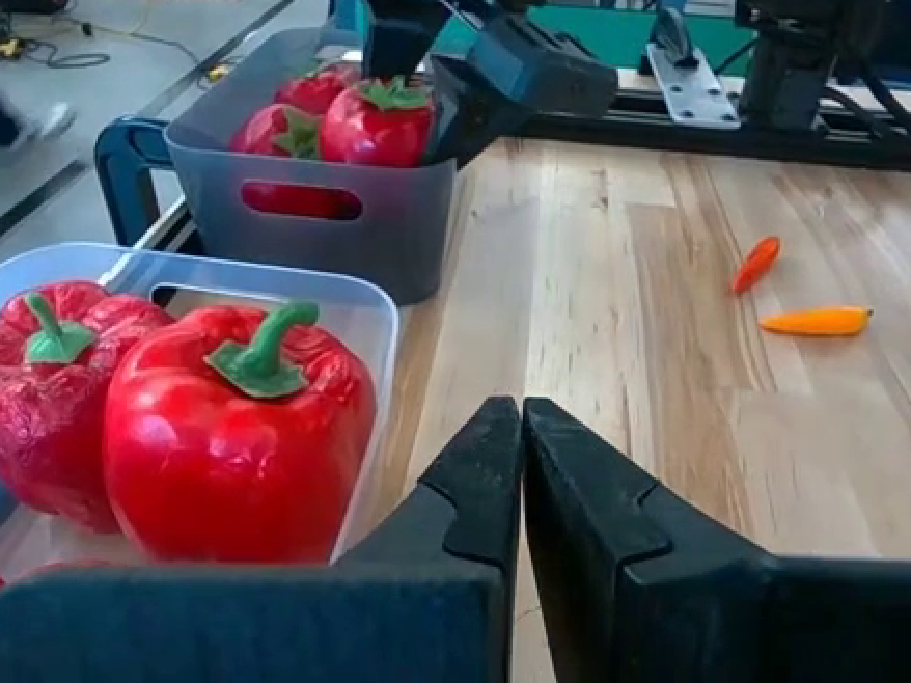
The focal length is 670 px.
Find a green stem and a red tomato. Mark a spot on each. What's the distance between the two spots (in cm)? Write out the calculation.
Green stem: at (254, 368), depth ≈ 18.7 cm
Red tomato: at (378, 123), depth ≈ 32.3 cm
Offset across the image ≈ 10.8 cm
Depth offset = 32.3 − 18.7 = 13.6 cm
Straight-line distance = √(offset across the image² + depth offset²) = √(10.8² + 13.6²) = 17.4 cm
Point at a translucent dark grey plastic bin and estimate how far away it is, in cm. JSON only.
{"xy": [382, 248], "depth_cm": 32.6}
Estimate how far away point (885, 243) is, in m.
0.415
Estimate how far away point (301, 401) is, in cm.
18.5
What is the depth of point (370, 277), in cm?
33.8
